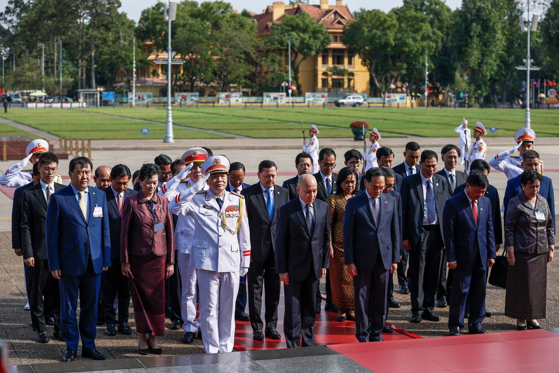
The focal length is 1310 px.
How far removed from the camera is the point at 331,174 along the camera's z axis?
1673 centimetres

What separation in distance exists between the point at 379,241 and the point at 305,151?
28527 mm

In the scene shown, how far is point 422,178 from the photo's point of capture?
1628 centimetres

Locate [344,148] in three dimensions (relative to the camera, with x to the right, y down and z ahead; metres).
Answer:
(3.22, -1.88, 64.62)

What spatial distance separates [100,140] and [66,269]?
55510 millimetres

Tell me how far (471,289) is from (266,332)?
7.77 feet

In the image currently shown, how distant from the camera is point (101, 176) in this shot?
14039 mm

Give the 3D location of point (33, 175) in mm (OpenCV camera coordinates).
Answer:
(-2675, -123, 14219)

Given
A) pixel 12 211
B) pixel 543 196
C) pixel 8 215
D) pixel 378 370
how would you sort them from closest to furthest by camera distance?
pixel 378 370 → pixel 12 211 → pixel 543 196 → pixel 8 215

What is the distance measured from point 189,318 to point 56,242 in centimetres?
198

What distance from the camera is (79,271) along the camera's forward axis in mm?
12359

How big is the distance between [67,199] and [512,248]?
5.11m

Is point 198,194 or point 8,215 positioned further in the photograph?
point 8,215

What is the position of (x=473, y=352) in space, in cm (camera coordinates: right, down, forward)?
(176, 151, 1186)

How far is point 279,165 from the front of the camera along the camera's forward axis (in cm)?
4884

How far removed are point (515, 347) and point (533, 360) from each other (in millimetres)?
774

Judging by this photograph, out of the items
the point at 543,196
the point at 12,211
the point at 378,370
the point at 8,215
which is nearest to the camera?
the point at 378,370

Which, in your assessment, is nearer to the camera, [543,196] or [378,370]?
[378,370]

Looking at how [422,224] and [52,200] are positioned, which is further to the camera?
[422,224]

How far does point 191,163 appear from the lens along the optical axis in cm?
1325

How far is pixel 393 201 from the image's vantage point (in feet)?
45.4

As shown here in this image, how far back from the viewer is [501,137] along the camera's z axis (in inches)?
2943

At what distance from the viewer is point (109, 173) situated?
14.3 m
